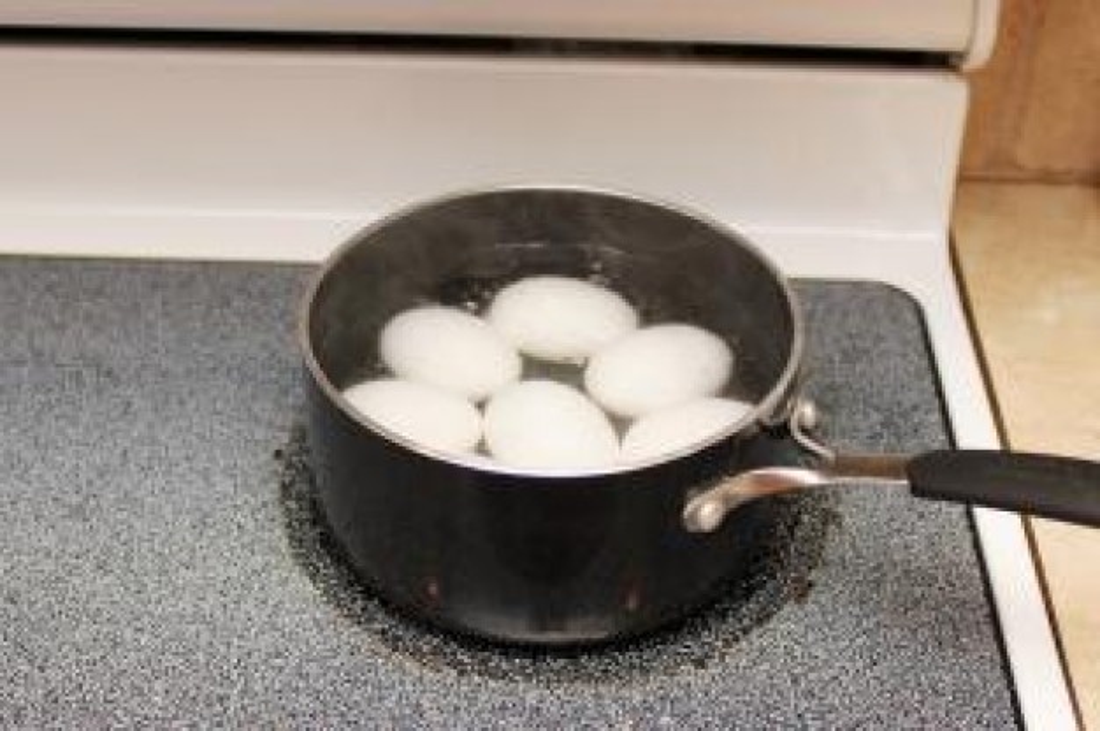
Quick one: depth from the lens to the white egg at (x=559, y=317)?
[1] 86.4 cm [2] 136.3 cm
[1] 86.4 cm
